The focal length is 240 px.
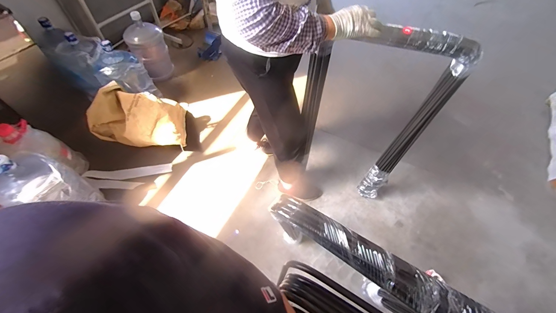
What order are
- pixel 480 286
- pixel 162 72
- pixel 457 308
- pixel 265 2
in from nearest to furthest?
pixel 457 308, pixel 265 2, pixel 480 286, pixel 162 72

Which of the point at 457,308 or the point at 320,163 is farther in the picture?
the point at 320,163

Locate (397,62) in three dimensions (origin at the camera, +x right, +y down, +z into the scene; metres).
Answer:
(0.817, -0.642, 1.666)

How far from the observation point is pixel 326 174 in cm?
161.5

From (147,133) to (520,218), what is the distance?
7.666 ft

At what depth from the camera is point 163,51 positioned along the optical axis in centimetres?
179.0

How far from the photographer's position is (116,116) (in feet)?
4.814

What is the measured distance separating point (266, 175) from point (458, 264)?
1.139m

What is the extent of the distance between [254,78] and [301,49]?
0.882ft

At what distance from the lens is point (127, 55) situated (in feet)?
5.005

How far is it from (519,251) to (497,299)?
44.2cm

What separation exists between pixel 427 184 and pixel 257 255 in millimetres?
1155

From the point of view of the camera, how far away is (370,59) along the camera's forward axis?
68.55 inches

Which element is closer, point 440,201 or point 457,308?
point 457,308

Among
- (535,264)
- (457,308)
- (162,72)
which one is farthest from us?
(162,72)

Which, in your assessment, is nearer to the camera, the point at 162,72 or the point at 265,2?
the point at 265,2

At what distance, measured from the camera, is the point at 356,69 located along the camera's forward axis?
178.0 centimetres

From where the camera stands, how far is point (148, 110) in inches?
58.13

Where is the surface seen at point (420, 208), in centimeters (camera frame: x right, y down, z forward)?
(85.4, 31.5, 146.9)

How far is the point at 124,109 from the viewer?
1.417 metres

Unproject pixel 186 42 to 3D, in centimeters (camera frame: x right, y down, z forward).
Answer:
(-83.7, -103.6, 223.2)

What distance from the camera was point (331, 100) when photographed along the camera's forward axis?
1.868 metres

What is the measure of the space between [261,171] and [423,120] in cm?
93.1
